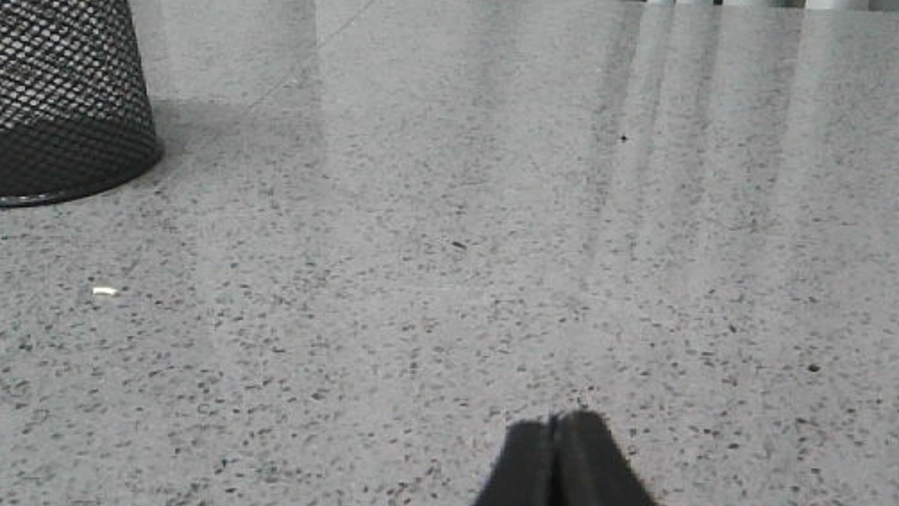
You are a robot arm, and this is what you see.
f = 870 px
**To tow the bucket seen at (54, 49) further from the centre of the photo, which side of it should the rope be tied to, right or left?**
left

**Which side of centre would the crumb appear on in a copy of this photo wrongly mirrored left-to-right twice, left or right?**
left

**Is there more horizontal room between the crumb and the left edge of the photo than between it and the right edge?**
no

